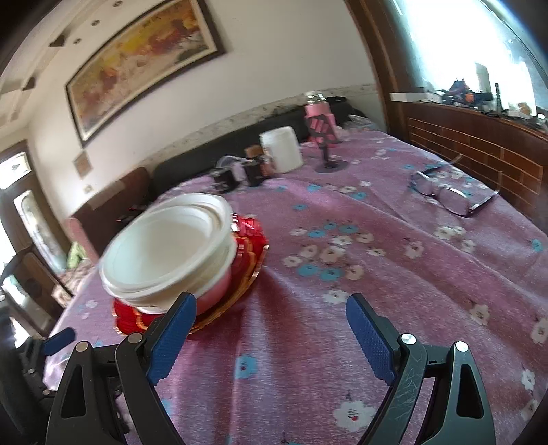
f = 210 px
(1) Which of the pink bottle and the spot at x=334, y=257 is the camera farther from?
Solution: That would be the pink bottle.
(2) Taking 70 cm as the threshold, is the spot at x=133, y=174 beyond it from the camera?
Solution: Yep
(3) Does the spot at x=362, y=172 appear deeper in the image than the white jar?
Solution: Nope
